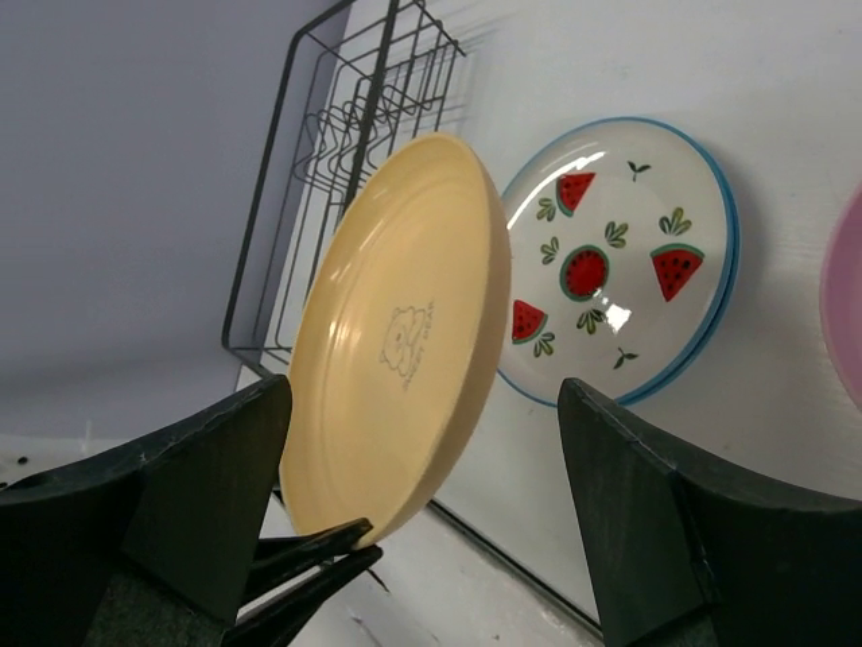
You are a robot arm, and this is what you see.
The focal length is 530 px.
Which way should the gripper move sideways to line up with the fruit plate at column 624, row 225, left or right?
right
Where is the yellow plate at column 393, row 364 relative to the fruit plate at column 624, row 225 in the image, left or right?
left
How should the gripper move laterally to line up with the pink plate at column 842, row 266: to the right or to the left?
right
Direction in the image for moving the fruit plate at column 624, row 225 to the yellow plate at column 393, row 364? Answer up or down.
down
